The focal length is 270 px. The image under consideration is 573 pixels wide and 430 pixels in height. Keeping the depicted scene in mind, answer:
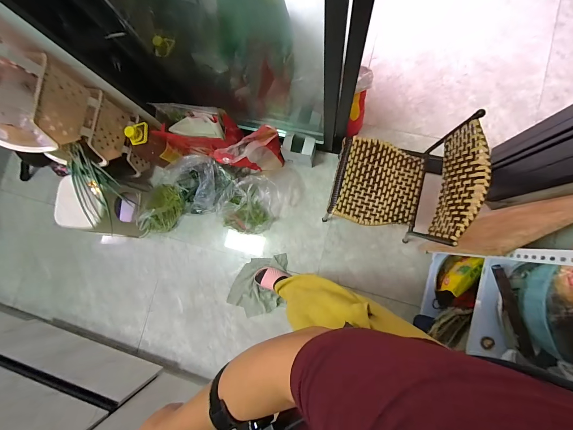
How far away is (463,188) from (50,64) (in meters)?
1.373

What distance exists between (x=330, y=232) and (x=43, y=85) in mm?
1215

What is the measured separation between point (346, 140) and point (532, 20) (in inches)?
46.11

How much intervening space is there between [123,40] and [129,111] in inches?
15.56

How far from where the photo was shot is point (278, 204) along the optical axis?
1324 mm

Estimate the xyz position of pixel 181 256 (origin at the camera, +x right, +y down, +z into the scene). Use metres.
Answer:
(-0.524, 0.207, 1.326)

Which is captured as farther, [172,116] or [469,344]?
[172,116]

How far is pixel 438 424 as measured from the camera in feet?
0.414

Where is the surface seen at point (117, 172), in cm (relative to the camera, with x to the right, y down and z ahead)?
(-78.2, -19.6, 122.7)

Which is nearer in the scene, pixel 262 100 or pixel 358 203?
pixel 358 203

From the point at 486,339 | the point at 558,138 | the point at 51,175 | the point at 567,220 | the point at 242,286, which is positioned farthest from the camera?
the point at 51,175

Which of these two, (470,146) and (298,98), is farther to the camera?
(298,98)

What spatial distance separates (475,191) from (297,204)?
764mm

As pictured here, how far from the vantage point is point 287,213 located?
1.331 meters

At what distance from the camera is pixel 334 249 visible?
4.185 feet

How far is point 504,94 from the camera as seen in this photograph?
125.7cm

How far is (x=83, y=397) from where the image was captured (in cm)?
88.9

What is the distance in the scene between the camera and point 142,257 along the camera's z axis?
4.637ft

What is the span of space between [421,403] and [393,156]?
961 mm

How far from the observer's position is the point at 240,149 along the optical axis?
1.258 m

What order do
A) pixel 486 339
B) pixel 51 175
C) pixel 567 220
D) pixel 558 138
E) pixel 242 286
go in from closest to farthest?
pixel 567 220 → pixel 486 339 → pixel 558 138 → pixel 242 286 → pixel 51 175

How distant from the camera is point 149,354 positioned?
1.304 meters

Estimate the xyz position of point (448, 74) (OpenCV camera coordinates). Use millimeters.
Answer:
(788, -681, 1289)
